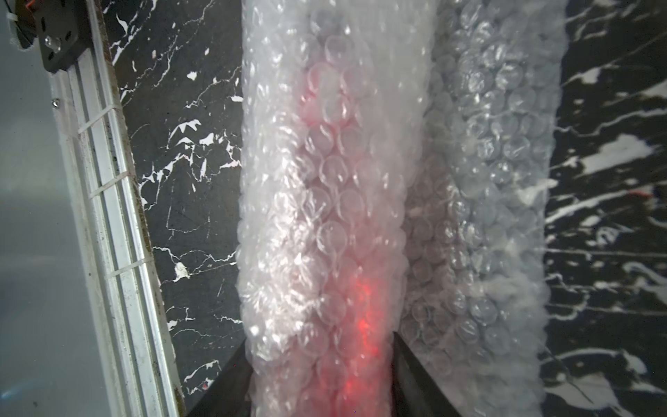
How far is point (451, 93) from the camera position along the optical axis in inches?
4.17

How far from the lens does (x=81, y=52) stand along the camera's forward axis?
22.8 cm

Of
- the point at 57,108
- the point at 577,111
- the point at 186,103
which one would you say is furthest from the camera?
the point at 57,108

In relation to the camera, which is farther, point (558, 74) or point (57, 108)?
point (57, 108)

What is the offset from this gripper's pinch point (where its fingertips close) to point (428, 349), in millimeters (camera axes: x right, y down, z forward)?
(51, 14, 22)

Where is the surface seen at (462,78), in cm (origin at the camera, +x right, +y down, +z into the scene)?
(6.2, -5.5, 10.4)

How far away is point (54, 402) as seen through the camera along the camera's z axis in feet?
0.849

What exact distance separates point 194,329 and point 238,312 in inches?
1.88

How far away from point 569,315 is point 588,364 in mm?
19

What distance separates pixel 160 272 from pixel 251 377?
166 mm

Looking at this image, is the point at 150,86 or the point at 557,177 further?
the point at 150,86

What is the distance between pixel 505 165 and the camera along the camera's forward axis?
10.4 centimetres

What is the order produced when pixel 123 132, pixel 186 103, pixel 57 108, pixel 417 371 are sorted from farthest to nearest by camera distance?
pixel 57 108 → pixel 123 132 → pixel 186 103 → pixel 417 371

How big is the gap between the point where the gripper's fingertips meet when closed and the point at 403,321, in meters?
0.047

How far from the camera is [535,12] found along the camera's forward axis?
0.099 meters

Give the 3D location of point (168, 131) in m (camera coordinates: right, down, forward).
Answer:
(-0.125, -0.059, 0.187)

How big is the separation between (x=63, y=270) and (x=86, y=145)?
127 millimetres

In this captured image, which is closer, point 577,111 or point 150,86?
point 577,111

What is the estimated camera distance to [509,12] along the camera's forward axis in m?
0.099

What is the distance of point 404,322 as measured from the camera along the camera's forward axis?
0.120m

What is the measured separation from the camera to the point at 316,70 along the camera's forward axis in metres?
0.070

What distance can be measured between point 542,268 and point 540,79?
0.076m

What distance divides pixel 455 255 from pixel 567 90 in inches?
3.13

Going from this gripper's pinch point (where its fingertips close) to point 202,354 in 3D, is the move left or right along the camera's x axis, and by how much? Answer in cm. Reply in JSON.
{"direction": "left", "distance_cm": 9.5}

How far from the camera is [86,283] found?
23.1 centimetres

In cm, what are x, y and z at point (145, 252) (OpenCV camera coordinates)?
(-15.5, 3.4, 20.2)

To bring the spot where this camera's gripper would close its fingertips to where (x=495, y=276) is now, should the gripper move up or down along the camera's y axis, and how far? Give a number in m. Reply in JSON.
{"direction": "up", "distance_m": 0.023}
